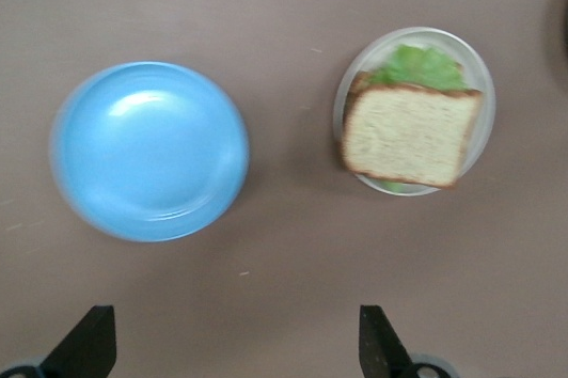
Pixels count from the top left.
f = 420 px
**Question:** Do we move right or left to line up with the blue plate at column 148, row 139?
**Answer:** Left

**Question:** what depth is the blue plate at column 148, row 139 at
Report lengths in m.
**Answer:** About 0.461 m

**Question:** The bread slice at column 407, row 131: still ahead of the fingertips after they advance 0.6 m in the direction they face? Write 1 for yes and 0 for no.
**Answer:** 0

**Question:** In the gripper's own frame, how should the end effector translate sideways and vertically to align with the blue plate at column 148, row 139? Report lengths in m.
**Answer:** Left: 0.120 m, up: 0.056 m

